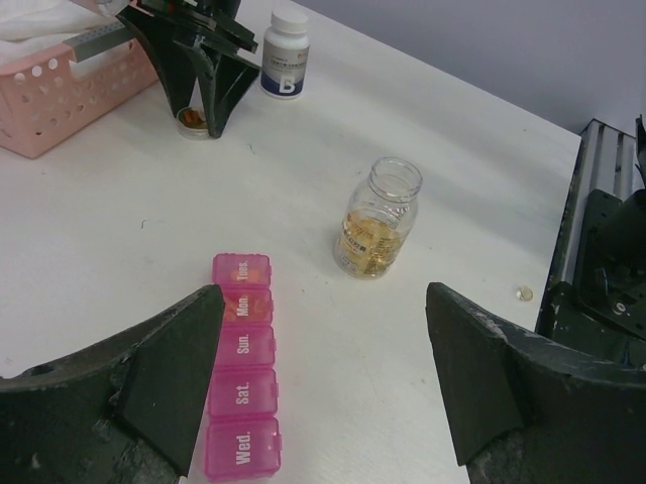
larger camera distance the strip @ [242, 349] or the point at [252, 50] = The point at [252, 50]
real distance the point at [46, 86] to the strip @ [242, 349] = 25.5 cm
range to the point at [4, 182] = 30.6 cm
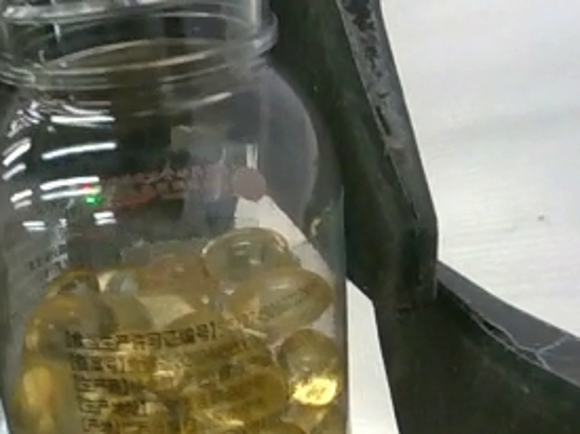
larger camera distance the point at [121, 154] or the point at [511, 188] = The point at [511, 188]
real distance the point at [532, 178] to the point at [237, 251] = 38.9 cm
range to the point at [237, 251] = 9.9 cm
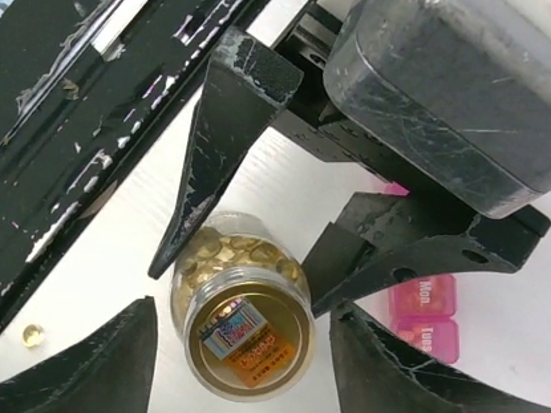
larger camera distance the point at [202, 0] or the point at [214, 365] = The point at [202, 0]
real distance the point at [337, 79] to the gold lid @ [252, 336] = 8.8 cm
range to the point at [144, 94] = 33.7 cm
